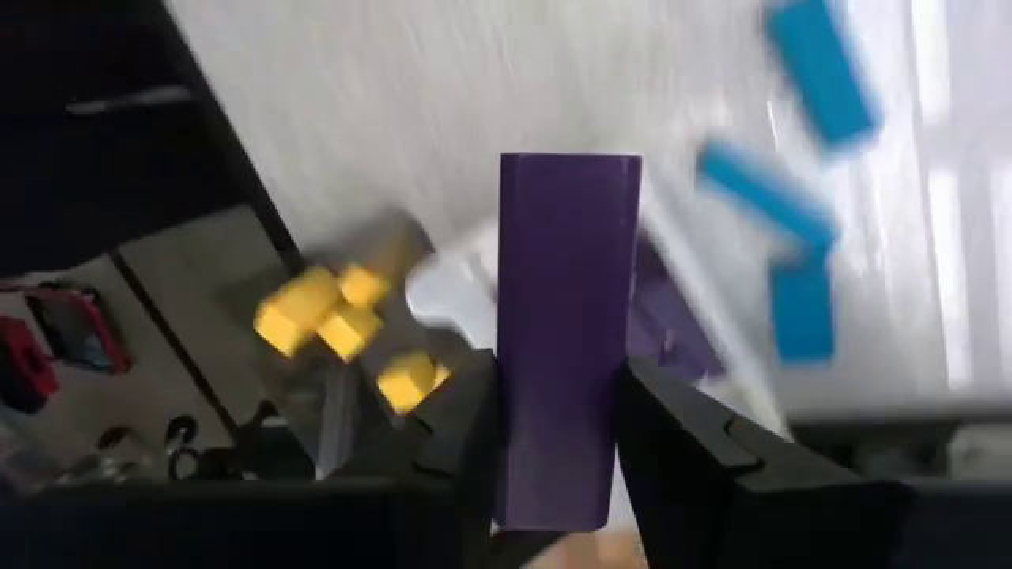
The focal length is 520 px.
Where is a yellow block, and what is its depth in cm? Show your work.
Pixel: (296, 307)
Opposite edges: (266, 340), (331, 275)
Apparent span = sqrt((331 - 266)^2 + (340 - 275)^2) = 92 px
Actual span: about 6.5 cm
Depth = focal length * actual span / apparent span = 520 * 6.5 / 92 = 36.7 cm
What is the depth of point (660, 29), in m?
0.26
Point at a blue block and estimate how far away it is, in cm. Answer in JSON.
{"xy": [802, 30], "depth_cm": 22.7}
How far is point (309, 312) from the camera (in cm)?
36.6
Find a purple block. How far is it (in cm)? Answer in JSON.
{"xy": [566, 192], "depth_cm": 8.5}
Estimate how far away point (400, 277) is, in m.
0.35
